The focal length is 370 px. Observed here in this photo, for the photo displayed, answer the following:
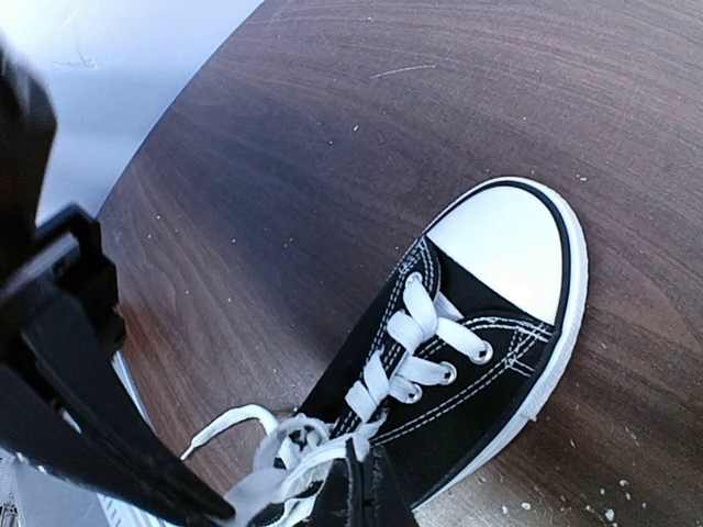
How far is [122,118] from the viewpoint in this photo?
459 mm

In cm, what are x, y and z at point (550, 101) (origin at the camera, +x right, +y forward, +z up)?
(12.0, 19.5, 9.9)

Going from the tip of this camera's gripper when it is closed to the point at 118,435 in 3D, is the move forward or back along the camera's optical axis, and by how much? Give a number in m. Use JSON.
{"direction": "back", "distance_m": 0.018}

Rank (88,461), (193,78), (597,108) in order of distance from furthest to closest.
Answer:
(193,78) > (597,108) > (88,461)

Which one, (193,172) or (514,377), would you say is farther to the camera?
(193,172)

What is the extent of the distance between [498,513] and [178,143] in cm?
46.4

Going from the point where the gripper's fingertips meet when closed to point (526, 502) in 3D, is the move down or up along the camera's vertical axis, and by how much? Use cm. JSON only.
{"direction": "down", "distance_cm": 5.4}

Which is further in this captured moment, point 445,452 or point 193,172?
point 193,172

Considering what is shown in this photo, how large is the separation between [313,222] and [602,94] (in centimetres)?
20.7

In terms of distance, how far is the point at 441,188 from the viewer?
210 millimetres

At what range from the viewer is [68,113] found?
401mm

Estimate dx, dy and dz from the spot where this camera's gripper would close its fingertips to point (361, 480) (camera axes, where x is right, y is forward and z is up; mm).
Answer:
(-1, -20, 6)

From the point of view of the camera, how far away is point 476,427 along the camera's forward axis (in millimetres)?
133

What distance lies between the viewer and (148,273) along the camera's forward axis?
32.9cm

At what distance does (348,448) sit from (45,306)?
8.8cm

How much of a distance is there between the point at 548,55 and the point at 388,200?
0.155 m

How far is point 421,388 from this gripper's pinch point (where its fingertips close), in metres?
0.057

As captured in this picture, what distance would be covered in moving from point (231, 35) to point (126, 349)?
18.03 inches

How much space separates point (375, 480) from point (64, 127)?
1.975ft

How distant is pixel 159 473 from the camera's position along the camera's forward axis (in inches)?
3.06

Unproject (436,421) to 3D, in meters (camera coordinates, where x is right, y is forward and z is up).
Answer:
(0.032, 0.139, -0.065)

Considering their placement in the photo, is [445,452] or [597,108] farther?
[597,108]

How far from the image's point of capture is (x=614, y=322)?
14.2 cm

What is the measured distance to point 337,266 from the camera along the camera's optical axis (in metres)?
0.225

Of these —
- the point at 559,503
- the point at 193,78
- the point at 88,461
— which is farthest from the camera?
the point at 193,78

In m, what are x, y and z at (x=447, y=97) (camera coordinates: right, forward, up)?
(0.062, 0.232, 0.112)

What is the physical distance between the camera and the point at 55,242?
0.091 meters
